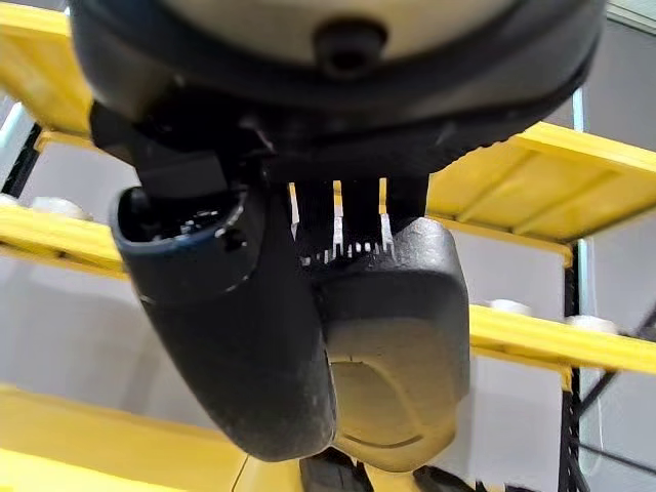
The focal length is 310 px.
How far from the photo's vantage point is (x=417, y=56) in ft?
0.169

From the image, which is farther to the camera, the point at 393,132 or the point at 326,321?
the point at 326,321

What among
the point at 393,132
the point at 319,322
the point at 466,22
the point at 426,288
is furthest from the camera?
the point at 426,288

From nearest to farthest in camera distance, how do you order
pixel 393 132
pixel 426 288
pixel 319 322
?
pixel 393 132 < pixel 319 322 < pixel 426 288

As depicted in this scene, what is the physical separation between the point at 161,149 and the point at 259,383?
0.221 feet

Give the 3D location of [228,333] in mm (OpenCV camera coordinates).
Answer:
(-25, 20, 79)

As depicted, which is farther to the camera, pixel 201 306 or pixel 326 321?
pixel 326 321

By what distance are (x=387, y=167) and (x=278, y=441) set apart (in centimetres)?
11.8

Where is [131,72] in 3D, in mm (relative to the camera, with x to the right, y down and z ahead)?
(-34, -32, 55)

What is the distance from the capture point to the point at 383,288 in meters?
0.151

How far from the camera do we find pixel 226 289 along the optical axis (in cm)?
7.2

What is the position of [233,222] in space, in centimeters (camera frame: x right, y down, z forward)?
(-2.0, -0.7, 6.8)

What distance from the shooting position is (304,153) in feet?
0.220

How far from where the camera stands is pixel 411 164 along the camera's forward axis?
0.267 ft

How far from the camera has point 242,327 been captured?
0.078 m

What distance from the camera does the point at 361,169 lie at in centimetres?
8.5

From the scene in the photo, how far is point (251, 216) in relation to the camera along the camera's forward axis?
0.240 feet

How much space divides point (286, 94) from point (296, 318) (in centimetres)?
5.3

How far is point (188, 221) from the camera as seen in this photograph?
74 mm

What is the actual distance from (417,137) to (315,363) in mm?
71

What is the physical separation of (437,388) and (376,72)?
18.8 centimetres

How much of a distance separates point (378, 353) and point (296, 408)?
0.073m

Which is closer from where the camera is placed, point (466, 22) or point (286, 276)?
point (466, 22)
